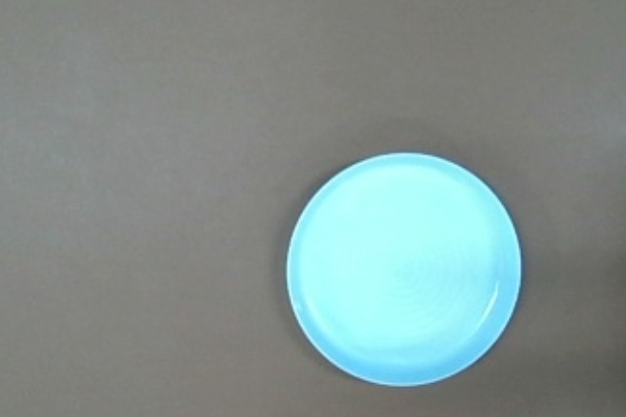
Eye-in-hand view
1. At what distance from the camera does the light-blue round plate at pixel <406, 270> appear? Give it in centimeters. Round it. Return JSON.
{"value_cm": 61}
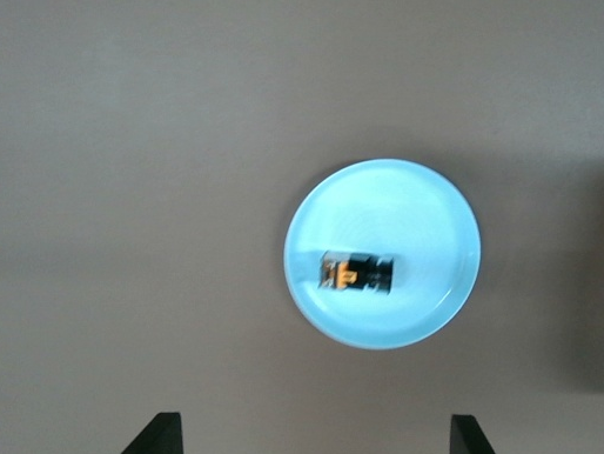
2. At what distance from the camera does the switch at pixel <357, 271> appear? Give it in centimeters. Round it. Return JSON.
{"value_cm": 42}
